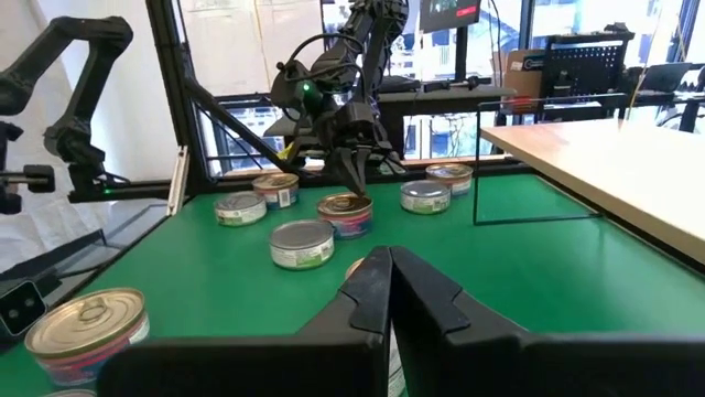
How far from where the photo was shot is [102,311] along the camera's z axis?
1.078 feet

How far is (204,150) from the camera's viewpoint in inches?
30.06

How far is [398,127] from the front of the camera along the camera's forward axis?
43.25 inches

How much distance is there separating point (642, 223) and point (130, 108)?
3.57 metres

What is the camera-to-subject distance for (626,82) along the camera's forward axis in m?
2.10

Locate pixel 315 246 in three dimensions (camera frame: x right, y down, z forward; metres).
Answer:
(-0.055, 0.058, 0.451)

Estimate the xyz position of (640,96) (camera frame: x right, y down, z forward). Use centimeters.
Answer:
(174.3, -64.0, 220.2)

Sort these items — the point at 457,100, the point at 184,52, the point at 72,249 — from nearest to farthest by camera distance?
the point at 184,52 < the point at 457,100 < the point at 72,249

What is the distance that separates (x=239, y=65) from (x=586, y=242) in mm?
3099

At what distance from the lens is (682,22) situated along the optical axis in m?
3.14

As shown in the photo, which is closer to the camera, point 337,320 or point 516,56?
point 337,320

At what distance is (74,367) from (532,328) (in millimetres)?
394

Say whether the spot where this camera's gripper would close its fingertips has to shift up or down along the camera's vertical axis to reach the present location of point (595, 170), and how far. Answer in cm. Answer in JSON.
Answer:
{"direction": "up", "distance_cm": 4.3}

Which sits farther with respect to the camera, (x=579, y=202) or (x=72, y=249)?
(x=72, y=249)

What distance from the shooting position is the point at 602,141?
15.06 inches

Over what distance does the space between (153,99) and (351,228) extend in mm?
3119

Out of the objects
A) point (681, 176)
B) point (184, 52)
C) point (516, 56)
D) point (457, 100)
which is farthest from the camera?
point (516, 56)

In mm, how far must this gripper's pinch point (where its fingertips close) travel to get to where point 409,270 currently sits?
22

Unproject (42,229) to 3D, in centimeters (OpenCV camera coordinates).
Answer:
(-231.6, 22.0, 259.2)

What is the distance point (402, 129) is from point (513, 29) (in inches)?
97.91

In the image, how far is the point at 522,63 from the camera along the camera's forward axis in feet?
6.92

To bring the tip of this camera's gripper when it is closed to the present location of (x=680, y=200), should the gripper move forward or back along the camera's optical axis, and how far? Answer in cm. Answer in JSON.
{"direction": "forward", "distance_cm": 12.0}

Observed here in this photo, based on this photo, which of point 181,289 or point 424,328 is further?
point 181,289

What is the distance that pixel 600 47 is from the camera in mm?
1966

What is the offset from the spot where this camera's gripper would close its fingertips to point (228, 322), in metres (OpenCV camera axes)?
(-0.144, 0.107, 0.256)

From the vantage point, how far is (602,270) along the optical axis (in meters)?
0.41

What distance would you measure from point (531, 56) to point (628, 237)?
1939mm
